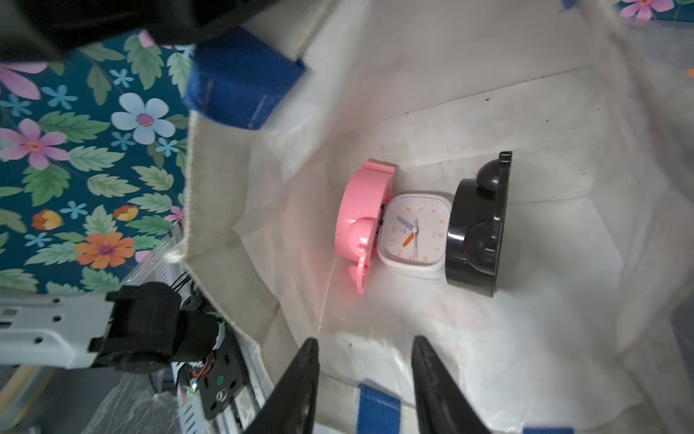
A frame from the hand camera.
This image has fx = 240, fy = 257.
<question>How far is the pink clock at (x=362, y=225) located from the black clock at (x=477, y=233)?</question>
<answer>10.1 centimetres</answer>
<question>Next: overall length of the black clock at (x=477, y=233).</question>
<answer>10.2 centimetres</answer>
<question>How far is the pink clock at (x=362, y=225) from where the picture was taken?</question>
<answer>24.1 centimetres</answer>
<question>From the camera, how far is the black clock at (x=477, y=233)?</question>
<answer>19.3 centimetres</answer>
